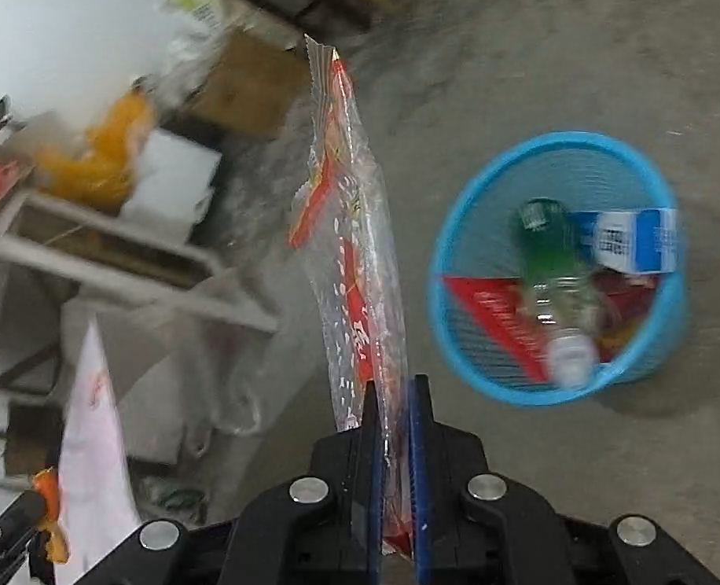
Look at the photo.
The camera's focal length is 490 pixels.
Find the distance between the blue-white carton near <630, 239> and the camera. Answer in millimeters.
About 303 mm.
How far would I have to move to get from the green bottle near <551, 263> to the blue-white carton near <630, 239> in a straight line? Answer in millimeters.
About 109 mm.
Say the depth of the green bottle near <551, 263>. Answer in millimeters.
About 410 mm.
